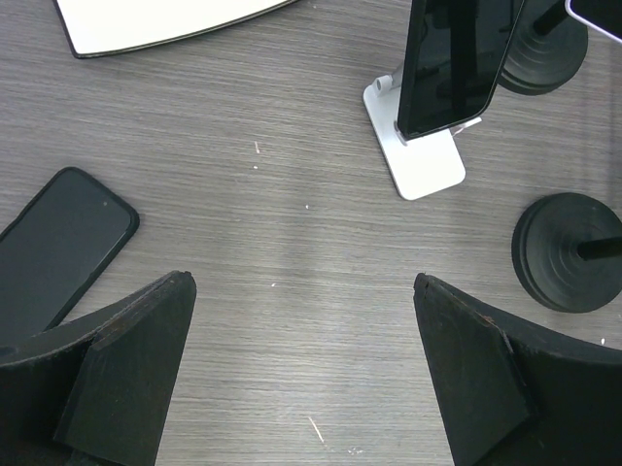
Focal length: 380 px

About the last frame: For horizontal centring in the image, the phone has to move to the right.
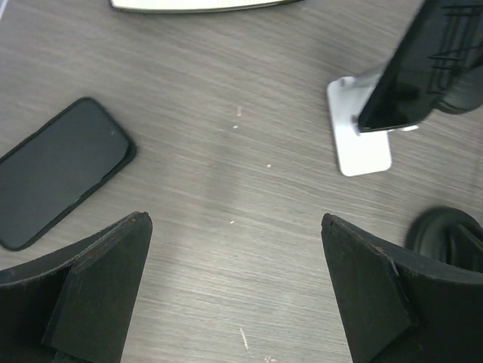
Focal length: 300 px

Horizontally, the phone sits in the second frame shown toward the left.
